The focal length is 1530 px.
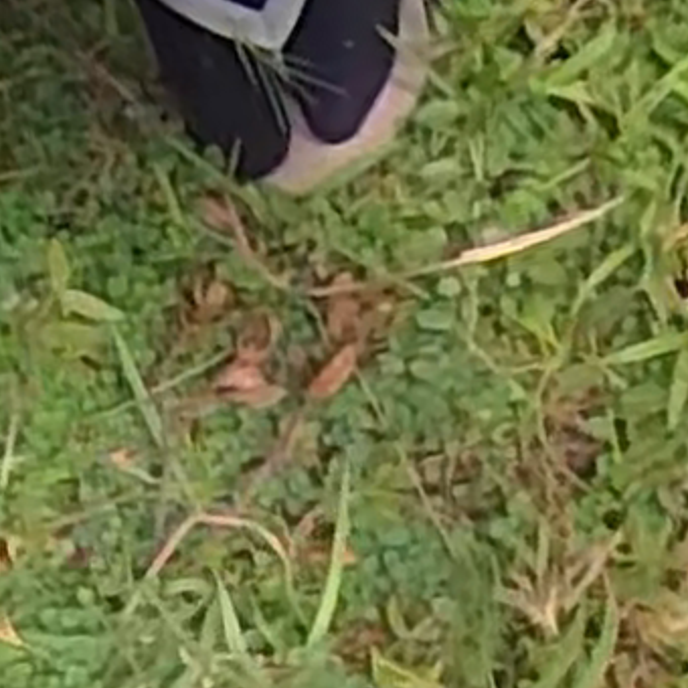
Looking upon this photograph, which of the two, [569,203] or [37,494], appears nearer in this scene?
[37,494]

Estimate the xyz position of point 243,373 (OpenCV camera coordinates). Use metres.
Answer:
(-0.035, 0.010, 0.535)

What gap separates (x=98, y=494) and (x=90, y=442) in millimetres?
19

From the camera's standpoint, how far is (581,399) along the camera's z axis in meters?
0.566

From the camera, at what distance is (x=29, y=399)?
539 millimetres

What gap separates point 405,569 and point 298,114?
17.3cm

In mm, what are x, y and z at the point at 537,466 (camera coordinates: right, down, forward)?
(70, 45, 560)

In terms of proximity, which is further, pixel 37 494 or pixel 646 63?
pixel 646 63

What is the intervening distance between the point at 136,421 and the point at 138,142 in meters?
0.105

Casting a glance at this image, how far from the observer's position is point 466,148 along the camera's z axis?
58.2cm

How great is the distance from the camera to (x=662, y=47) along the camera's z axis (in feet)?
1.942

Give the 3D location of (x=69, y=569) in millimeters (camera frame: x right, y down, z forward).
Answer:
(-97, 79, 531)

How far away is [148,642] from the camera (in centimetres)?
51.0

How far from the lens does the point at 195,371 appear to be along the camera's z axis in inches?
21.68

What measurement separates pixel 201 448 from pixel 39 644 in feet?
0.303

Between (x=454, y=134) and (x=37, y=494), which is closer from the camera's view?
(x=37, y=494)

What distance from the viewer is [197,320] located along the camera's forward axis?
0.554m

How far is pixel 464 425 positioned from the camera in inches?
22.23

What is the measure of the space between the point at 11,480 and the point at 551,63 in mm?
258

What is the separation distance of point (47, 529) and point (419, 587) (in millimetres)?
134

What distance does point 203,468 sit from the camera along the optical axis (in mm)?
552
